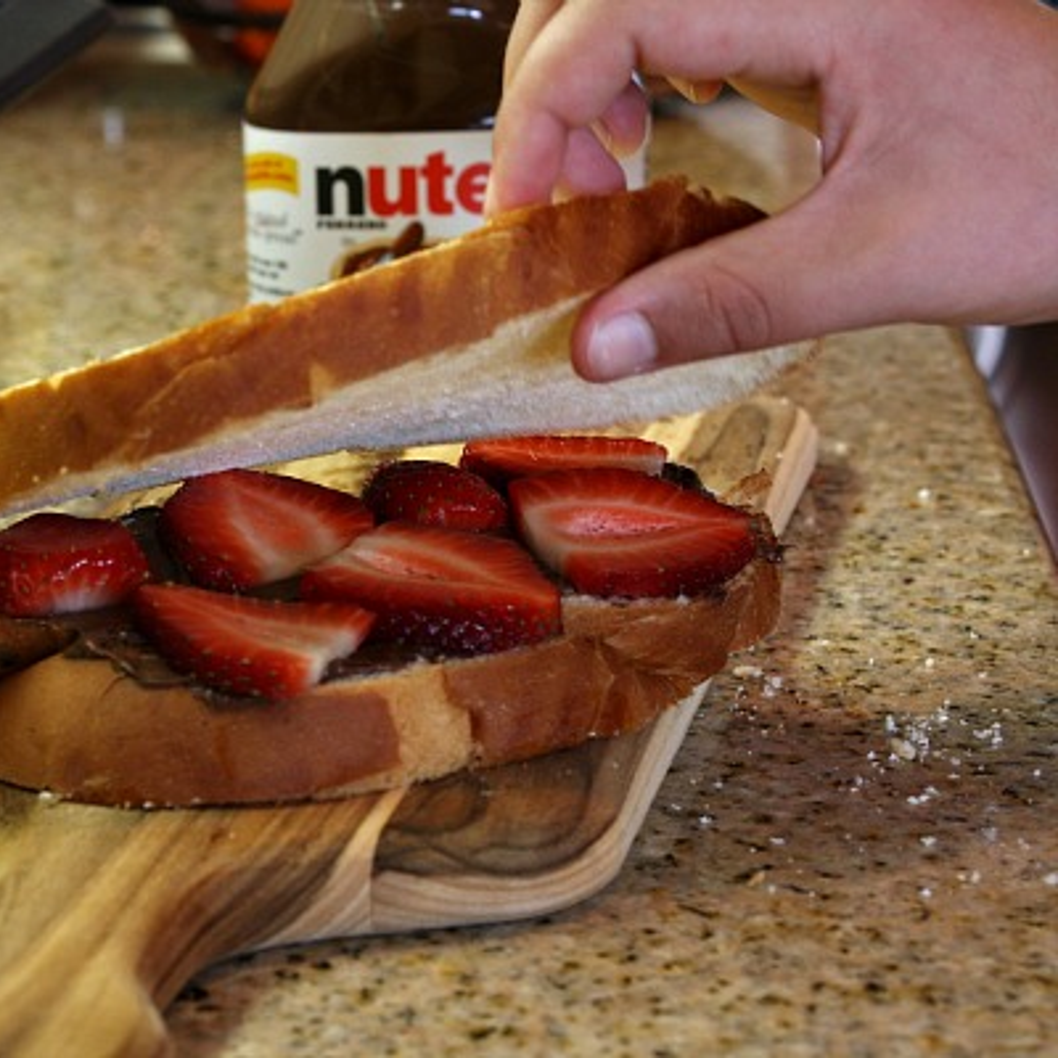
Q: Measure how far the crusty bread slice near (279, 387) and the red strawberry near (440, 588) are from each other. I need it in millimeters. No need to be exact.
A: About 40mm.
Q: How long is the red strawberry near (440, 588), measured along its longest visible side? I need it in millimeters. No need to be exact.
A: About 38mm.
